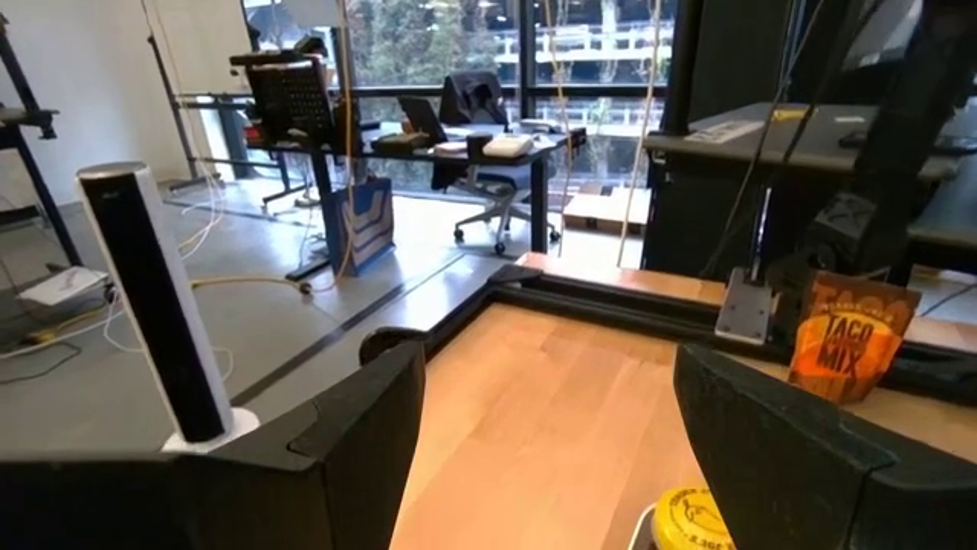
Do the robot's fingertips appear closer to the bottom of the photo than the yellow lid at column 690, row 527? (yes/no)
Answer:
no
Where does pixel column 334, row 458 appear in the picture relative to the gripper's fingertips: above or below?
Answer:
below
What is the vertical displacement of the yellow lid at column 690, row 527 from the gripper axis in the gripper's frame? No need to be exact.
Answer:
down by 130 mm
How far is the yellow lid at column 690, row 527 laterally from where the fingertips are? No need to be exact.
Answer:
right by 81 mm
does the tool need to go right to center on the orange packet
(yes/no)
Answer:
yes
